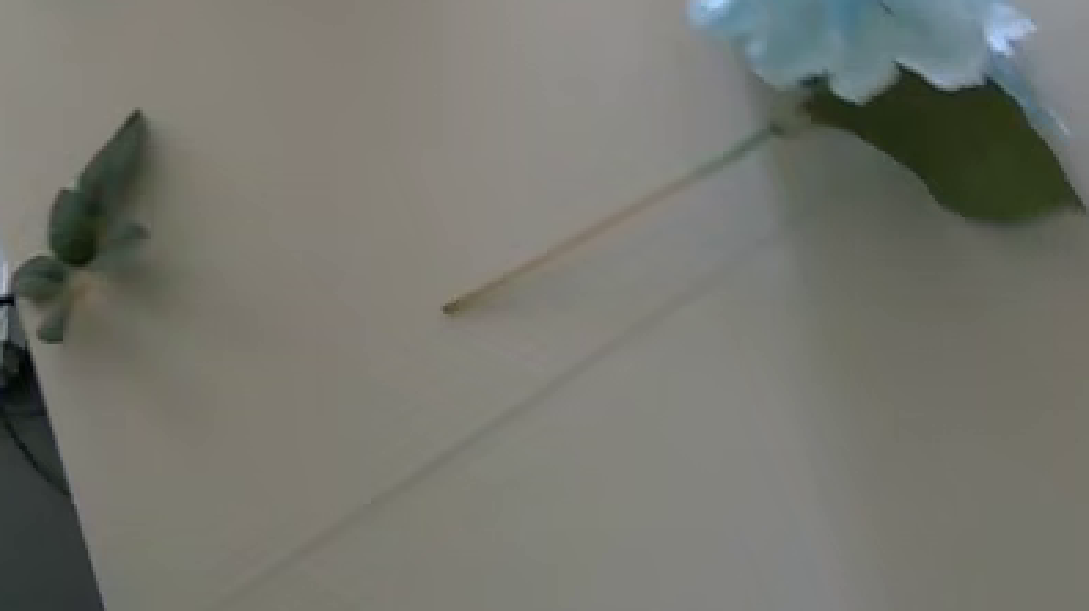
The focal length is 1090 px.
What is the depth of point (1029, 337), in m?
0.43
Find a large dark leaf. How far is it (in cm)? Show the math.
Position in the image: (985, 155)
Edge pixels: (924, 183), (991, 82)
Size in pixels = sqrt((991 - 924)**2 + (183 - 82)**2) = 121 px
Physical size ~ 5.1 cm
Depth = focal length * physical size / size in pixels = 1090 * 5.1 / 121 = 45.9 cm
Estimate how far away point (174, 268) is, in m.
0.58
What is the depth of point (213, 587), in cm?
48.9
